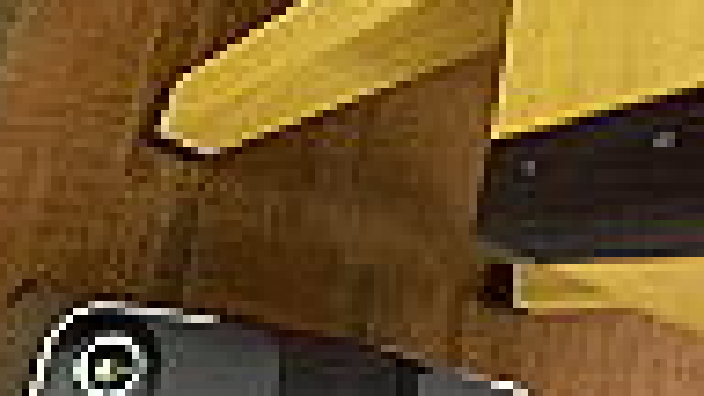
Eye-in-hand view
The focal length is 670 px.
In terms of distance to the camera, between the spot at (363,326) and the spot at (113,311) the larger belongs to the spot at (363,326).
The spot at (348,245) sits 108.4 cm from the camera.
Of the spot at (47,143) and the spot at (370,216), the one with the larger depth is the spot at (370,216).
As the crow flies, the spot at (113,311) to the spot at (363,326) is 53.8 cm.
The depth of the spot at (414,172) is 118.2 cm.
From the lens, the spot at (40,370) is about 56.4 cm away.
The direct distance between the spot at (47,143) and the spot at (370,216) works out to 49.7 cm.
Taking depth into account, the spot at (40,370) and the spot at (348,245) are 58.1 cm apart.
